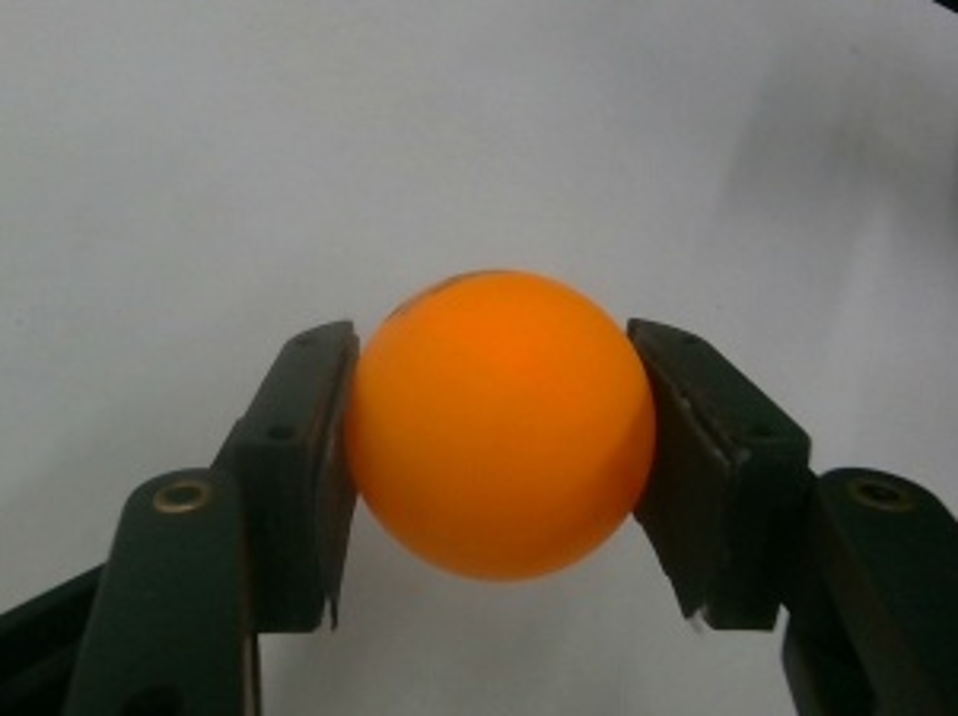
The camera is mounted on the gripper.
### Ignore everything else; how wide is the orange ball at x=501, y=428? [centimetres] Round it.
around 3 cm

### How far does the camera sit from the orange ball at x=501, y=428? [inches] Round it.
around 3 in

